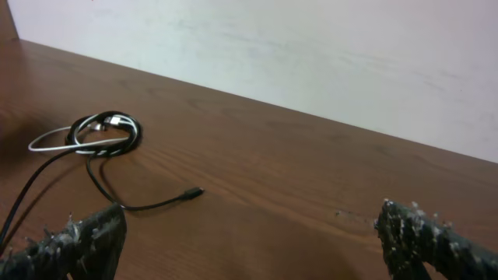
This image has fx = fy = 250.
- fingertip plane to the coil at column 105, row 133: 323mm
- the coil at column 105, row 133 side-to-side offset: 245mm to the left
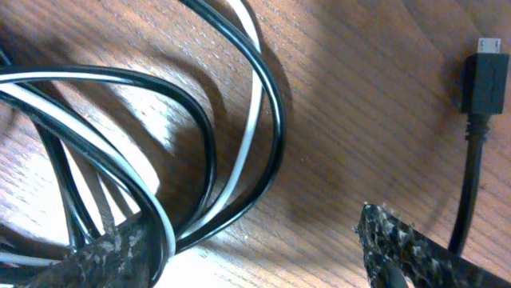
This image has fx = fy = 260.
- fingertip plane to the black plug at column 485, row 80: 21mm
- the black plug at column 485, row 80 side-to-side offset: 83mm to the right
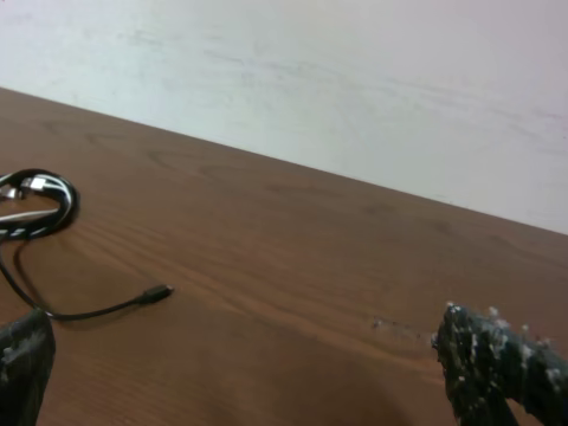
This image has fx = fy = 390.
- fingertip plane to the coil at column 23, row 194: 333mm
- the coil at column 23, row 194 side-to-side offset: 249mm to the left
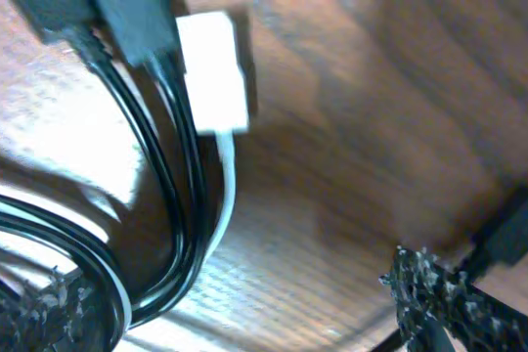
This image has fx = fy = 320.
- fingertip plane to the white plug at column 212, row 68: 11mm
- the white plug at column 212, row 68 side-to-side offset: 9mm to the left
